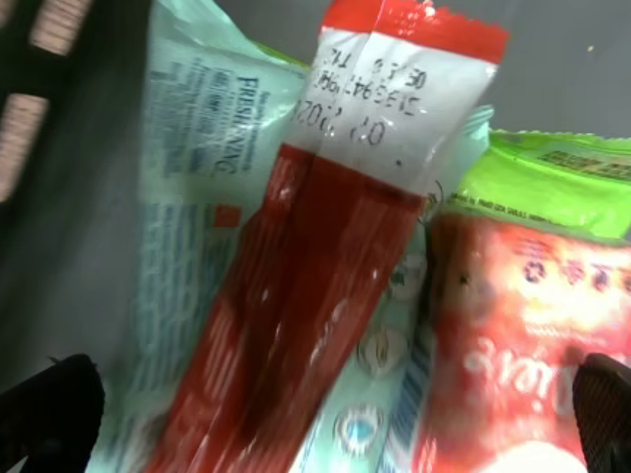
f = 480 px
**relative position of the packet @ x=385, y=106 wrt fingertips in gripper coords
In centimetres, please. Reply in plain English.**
Approximately 0.9 cm to the right, 5.2 cm up and 1.3 cm forward.

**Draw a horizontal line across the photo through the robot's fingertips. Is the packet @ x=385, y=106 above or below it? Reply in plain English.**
In the photo, the packet @ x=385, y=106 is above the robot's fingertips.

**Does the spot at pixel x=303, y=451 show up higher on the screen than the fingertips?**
No.

